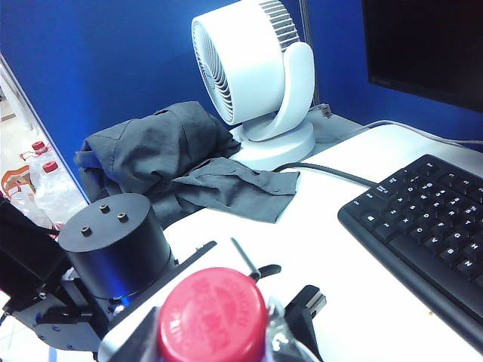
- wrist cam: the cap at x=213, y=312 above or below the jaws' center line, how far
- Up 0.5 centimetres
